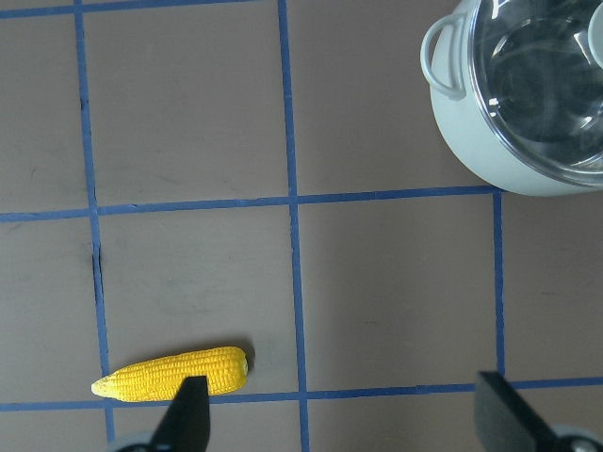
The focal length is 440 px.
Which side of the image, left or right, is farther from the corn? right
Listing the corn and the lid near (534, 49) by position from left to right, someone accidentally reversed the order. Which ended up first, the corn or the lid? the lid
Say the lid is blown rightward. Does it drift toward the middle or the edge of the image? the edge
